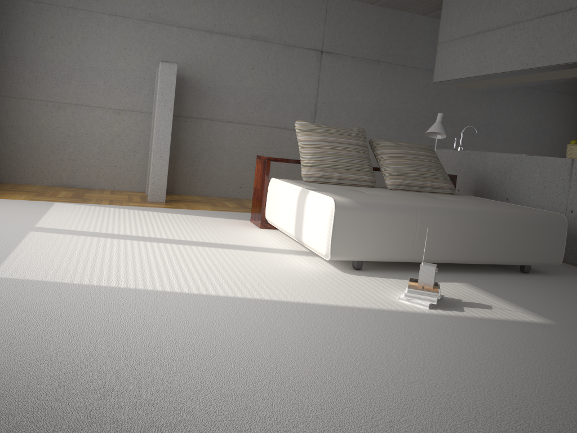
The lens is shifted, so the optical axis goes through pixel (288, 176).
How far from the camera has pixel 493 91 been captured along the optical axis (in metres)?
8.58

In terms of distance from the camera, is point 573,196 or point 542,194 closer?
point 573,196

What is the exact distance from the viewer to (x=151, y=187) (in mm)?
5988

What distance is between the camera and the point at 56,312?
7.36 ft

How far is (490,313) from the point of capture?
9.55 feet

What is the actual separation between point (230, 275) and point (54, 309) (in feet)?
3.65

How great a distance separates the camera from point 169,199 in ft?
21.1

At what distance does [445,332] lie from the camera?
250 cm

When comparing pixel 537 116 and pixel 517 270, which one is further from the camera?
pixel 537 116

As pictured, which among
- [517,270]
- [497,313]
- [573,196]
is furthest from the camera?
[573,196]

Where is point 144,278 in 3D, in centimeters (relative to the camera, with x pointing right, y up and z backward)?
(-83, -59, -288)

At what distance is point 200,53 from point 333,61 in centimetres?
202

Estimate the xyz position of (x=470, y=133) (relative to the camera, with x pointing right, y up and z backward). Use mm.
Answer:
(3104, 729, -8508)

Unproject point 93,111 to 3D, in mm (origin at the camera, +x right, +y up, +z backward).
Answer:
(-2575, 855, -6588)

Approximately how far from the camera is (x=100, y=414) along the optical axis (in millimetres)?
1483

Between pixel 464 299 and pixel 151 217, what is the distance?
308 cm

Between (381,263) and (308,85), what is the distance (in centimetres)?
412

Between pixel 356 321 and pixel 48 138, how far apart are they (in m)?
5.36

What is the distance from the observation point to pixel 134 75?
6.71m

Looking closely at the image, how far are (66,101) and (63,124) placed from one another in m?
0.30

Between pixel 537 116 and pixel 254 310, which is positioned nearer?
pixel 254 310

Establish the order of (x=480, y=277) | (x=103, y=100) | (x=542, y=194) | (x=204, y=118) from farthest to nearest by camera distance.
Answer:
(x=204, y=118)
(x=103, y=100)
(x=542, y=194)
(x=480, y=277)

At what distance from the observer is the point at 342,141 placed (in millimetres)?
4966
